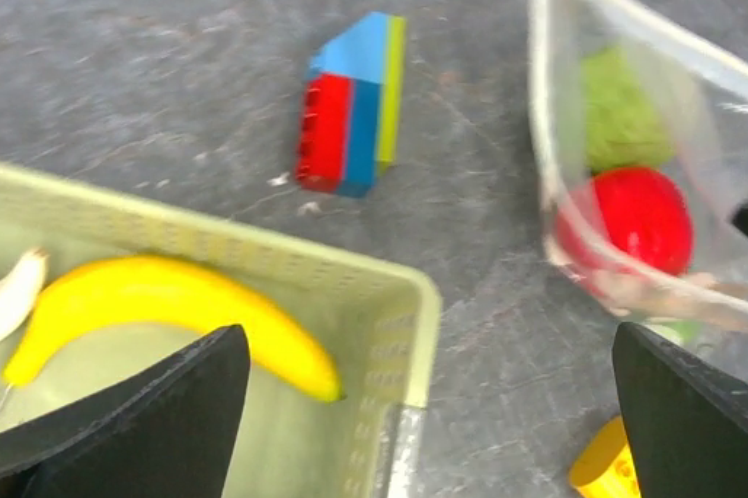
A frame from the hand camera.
**Question:** From the wrist camera view, is the red tomato at 641,203 on the gripper's left side? Write 1 for yes and 0 for no.
**Answer:** 0

**Question:** how far away is the yellow banana at 136,289 from the camera in this shot
**Answer:** 309 millimetres

**Question:** How far must I translate sideways so my jaws align with the yellow banana at 136,289?
**Answer:** 147 millimetres left

**Question:** How far past the fingertips, in the pointing direction, is the red tomato at 641,203?
**Answer:** 164 millimetres

